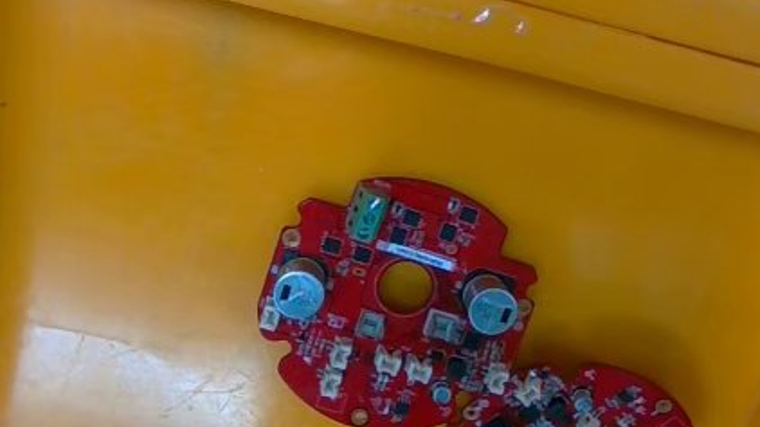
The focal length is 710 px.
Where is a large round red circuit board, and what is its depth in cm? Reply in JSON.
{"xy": [352, 355], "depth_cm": 24.5}
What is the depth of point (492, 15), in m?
0.160
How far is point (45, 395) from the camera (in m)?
0.263
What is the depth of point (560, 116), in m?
0.236
